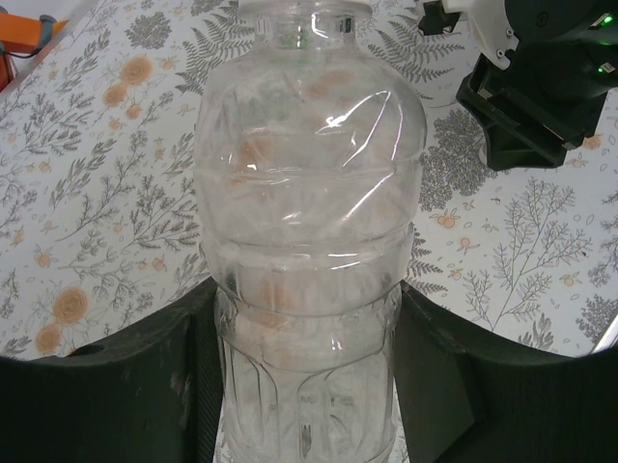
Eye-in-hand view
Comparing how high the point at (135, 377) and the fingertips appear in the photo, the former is lower.
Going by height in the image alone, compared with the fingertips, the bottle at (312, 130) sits higher.
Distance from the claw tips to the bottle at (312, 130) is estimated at 7.1 cm.
